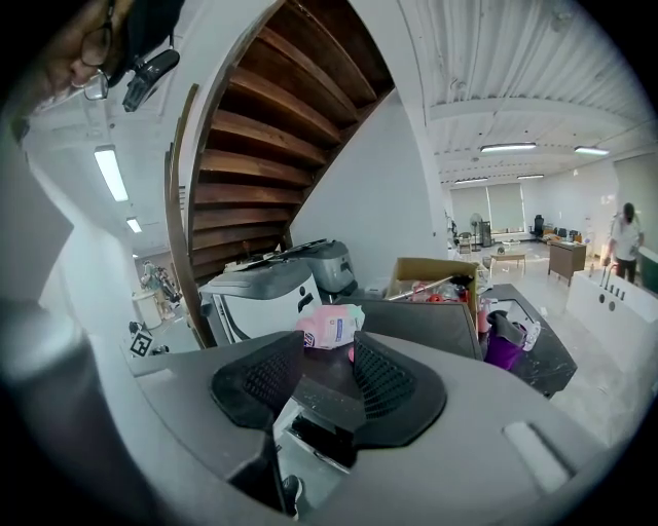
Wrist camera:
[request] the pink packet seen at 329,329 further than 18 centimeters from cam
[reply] yes
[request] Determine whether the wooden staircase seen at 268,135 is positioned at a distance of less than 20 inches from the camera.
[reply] no
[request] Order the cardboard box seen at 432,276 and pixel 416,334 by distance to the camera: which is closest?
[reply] Closer: pixel 416,334
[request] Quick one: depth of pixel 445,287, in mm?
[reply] Maybe 847 millimeters.
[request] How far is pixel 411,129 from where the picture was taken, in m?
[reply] 1.075 meters from the camera.
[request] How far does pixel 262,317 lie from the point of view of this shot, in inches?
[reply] 25.0 inches or so.
